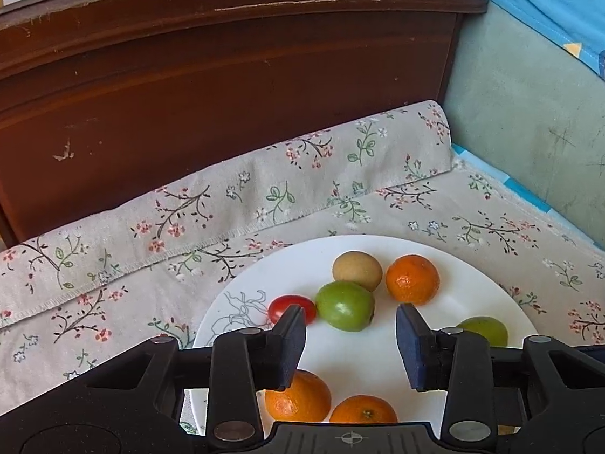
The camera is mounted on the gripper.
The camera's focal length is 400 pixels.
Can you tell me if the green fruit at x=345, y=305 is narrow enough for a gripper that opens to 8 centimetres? yes
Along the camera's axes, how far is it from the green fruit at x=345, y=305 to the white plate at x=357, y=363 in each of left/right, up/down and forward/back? 0.7 centimetres to the right / 3.3 centimetres down / 0.4 centimetres back
